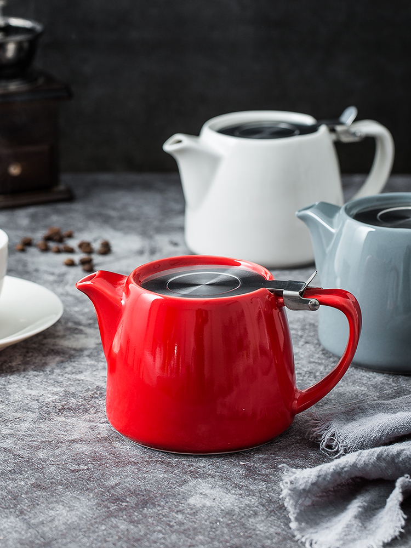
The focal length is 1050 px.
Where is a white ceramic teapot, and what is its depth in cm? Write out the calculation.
Position in the image: (266, 181)
Endpoints: (186, 209), (391, 138)
Span in pixels = sqrt((391 - 186)^2 + (209 - 138)^2) = 217 px
Real span ≈ 18.7 cm
Distance = focal length * real span / span in pixels = 1050 * 18.7 / 217 = 90.5 cm
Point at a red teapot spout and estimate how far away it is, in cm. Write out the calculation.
Position in the image: (105, 302)
Endpoints: (101, 270), (106, 355)
Span in pixels = sqrt((106 - 101)^2 + (355 - 270)^2) = 85 px
Real span ≈ 5.2 cm
Distance = focal length * real span / span in pixels = 1050 * 5.2 / 85 = 64.2 cm
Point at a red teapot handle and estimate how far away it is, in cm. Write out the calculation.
Position in the image: (349, 350)
Endpoints: (303, 410), (347, 291)
Span in pixels = sqrt((347 - 303)^2 + (410 - 291)^2) = 127 px
Real span ≈ 7.5 cm
Distance = focal length * real span / span in pixels = 1050 * 7.5 / 127 = 62.0 cm
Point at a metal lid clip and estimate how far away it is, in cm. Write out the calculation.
Position in the image: (294, 293)
Endpoints: (265, 281), (319, 304)
Span in pixels = sqrt((319 - 265)^2 + (304 - 281)^2) = 59 px
Real span ≈ 3.4 cm
Distance = focal length * real span / span in pixels = 1050 * 3.4 / 59 = 60.5 cm
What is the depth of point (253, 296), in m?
0.602
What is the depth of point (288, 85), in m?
1.312
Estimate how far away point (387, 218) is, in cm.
71.5
